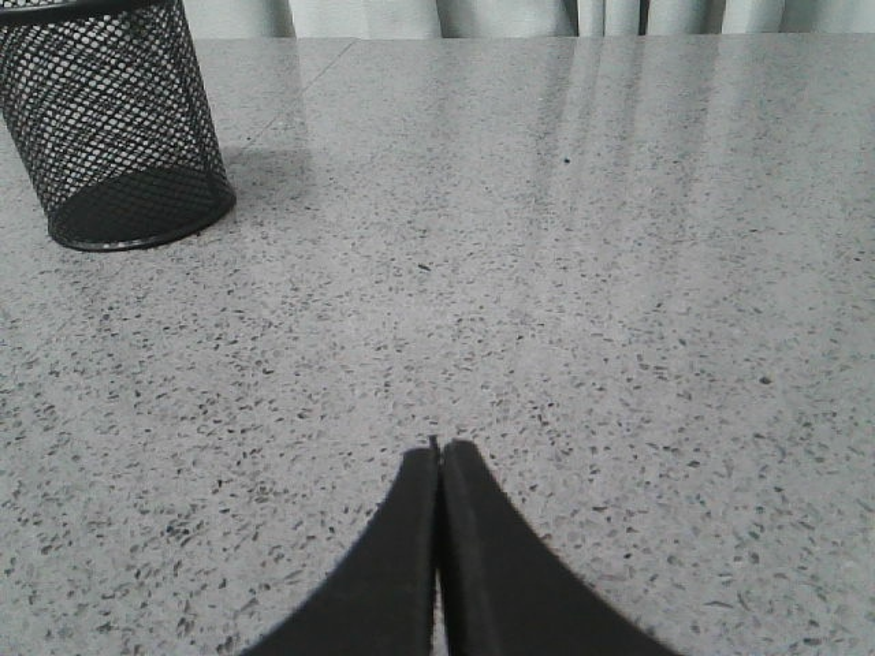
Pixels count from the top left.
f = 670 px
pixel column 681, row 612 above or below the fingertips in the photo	below
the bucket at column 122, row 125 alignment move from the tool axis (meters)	left by 0.123, up by 0.047
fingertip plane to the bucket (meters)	0.175
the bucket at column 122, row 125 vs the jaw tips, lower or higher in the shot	higher
